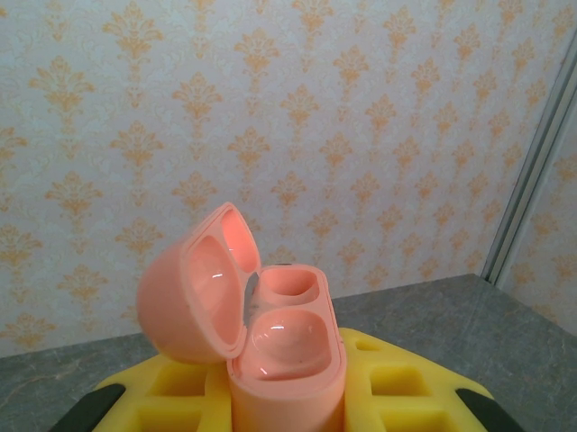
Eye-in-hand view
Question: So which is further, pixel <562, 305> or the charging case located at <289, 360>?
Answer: pixel <562, 305>

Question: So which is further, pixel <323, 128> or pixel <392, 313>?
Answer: pixel <392, 313>

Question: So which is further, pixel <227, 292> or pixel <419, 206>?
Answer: pixel <419, 206>

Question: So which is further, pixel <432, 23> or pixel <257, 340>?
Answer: pixel <432, 23>

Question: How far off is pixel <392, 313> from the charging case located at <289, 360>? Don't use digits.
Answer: sixty-three centimetres

